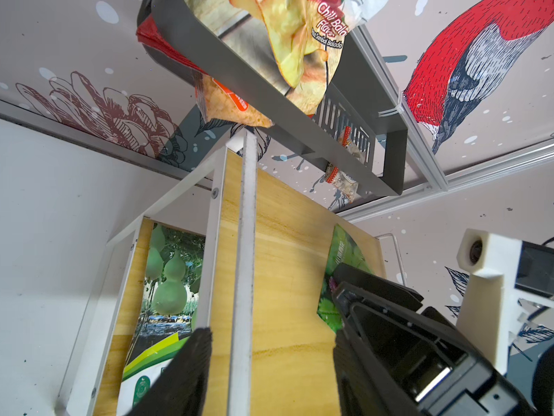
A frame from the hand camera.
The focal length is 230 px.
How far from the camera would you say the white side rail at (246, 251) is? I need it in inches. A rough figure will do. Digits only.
5

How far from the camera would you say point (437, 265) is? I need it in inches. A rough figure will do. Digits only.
27

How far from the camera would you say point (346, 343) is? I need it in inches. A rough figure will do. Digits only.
3

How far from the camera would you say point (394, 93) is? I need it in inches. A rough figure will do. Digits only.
14

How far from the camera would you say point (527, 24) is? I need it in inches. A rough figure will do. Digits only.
13

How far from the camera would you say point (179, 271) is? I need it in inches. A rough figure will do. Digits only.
12

